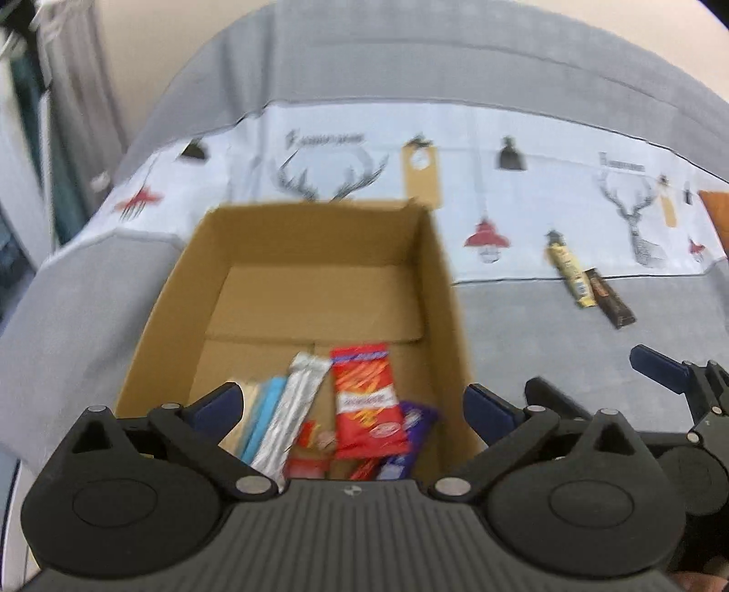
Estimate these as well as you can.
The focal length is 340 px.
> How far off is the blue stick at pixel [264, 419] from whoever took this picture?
About 29.6cm from the camera.
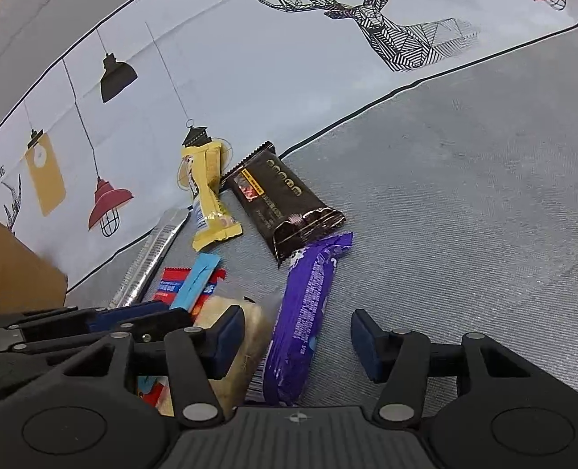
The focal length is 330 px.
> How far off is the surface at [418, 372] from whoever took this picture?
About 7.2cm from the camera.
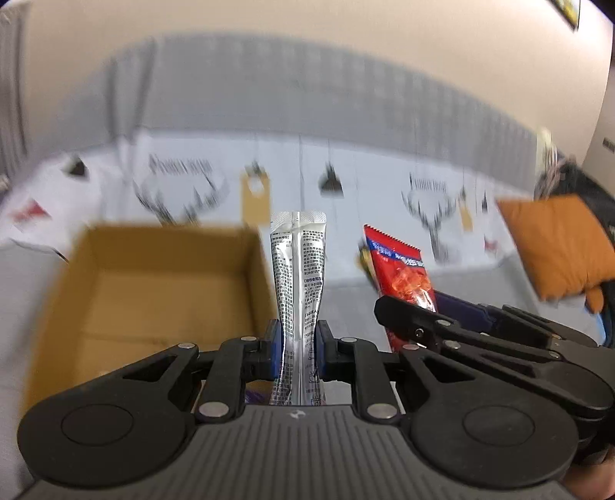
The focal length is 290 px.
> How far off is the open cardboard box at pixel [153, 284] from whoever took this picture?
About 41.8cm from the camera.
